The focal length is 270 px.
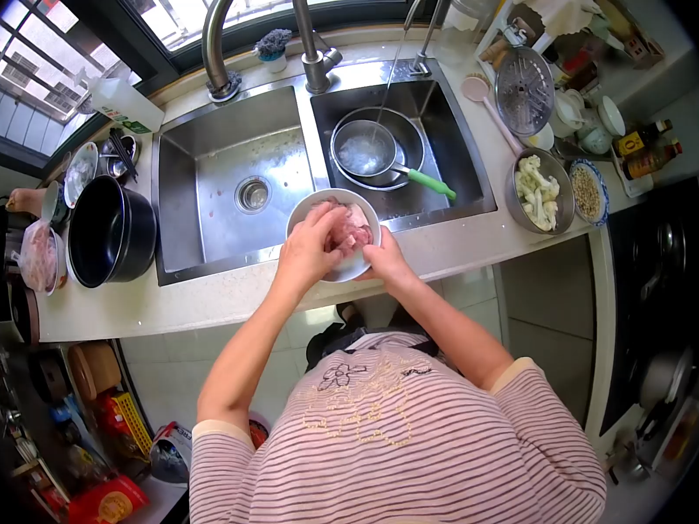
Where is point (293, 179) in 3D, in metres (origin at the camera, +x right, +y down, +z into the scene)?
(-0.145, -0.217, 0.676)

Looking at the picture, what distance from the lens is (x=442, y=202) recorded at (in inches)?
25.93

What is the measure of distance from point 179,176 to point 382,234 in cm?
60.8

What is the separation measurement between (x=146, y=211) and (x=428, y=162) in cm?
71.4

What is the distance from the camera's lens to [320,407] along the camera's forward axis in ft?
0.733

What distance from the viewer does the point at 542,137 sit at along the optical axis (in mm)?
464

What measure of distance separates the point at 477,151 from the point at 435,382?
48.3 centimetres

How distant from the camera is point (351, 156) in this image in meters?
0.632

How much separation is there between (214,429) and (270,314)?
16.1 centimetres

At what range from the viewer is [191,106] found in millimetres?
498

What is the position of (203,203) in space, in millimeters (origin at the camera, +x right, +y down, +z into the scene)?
(-414, -163, 669)

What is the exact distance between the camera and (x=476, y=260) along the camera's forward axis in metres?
0.488

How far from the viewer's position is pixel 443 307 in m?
0.350

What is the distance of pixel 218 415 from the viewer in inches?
10.26

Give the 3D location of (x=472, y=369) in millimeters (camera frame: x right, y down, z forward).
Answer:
(169, 148, 319)

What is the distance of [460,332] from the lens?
0.334m
